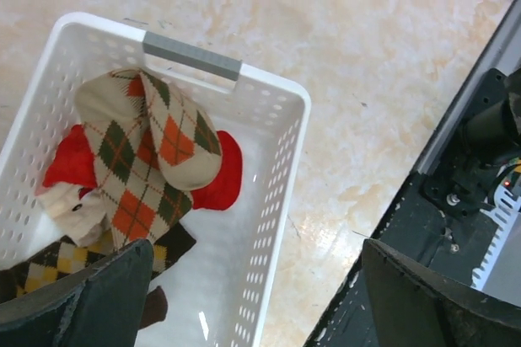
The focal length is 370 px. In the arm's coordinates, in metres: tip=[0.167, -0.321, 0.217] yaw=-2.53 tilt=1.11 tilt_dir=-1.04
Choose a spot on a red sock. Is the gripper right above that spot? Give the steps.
Red sock: at (217, 195)
Spot straight below the gripper: (221, 272)
Offset right in the image: about -0.007 m
Offset up in the image: about 0.071 m
Image right, in the arm's axes = (cos(yaw), sin(yaw)) = (cos(-2.53), sin(-2.53)) = (-0.819, -0.574)
Image up, in the arm's axes = (-sin(yaw), cos(yaw)) = (0.574, -0.819)
Move = offset right * image right + offset up * image up = -0.007 * (-0.819, -0.574) + 0.071 * (0.574, -0.819) = (0.046, -0.054) m
Target = tip + move = (0.167, -0.321) + (0.046, -0.054) = (0.213, -0.375) m
Length of the move = sqrt(0.046^2 + (-0.054)^2) = 0.071 m
Lined up (within 0.02 m)? 0.071 >= 0.02, so no
